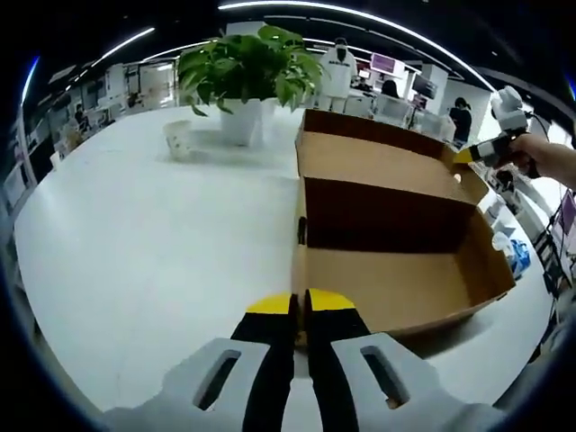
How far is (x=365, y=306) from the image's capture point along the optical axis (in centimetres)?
17.7

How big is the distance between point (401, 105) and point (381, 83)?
2.808 ft

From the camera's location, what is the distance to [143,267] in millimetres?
181

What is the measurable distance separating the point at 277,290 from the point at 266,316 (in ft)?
0.398

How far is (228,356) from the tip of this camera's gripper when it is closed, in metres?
0.077

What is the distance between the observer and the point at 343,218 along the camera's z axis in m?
0.226

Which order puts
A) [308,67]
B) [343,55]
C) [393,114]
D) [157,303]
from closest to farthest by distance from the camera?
[157,303], [308,67], [343,55], [393,114]

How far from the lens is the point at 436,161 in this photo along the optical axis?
0.299 m

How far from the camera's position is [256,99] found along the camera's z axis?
369 mm

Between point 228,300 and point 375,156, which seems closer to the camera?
point 228,300

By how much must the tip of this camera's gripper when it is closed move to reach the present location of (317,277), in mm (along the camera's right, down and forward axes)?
(26, 28, 79)

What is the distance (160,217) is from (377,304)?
328mm

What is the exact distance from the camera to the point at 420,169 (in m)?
0.260

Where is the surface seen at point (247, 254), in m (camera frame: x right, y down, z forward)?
(-0.061, 0.057, 0.227)

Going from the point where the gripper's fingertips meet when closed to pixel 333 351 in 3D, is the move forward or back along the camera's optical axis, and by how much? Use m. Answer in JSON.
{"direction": "back", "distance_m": 0.070}

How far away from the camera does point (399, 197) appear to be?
20.3 centimetres

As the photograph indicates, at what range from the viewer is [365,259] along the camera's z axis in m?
0.224

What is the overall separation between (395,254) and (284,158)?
1.010 feet

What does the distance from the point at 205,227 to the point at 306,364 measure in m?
0.217

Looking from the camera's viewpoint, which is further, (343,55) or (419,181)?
(343,55)

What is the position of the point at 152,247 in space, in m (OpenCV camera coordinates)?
(-0.200, 0.056, 0.206)

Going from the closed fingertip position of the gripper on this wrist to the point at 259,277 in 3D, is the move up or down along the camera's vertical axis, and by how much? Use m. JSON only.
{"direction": "down", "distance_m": 0.029}

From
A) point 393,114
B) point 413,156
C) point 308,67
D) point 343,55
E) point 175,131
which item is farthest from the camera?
point 393,114

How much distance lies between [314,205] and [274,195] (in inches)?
4.77

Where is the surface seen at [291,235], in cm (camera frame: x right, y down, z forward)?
(-0.7, 3.7, 25.9)

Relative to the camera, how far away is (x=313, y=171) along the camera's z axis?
223 mm

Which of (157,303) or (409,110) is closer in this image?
(157,303)
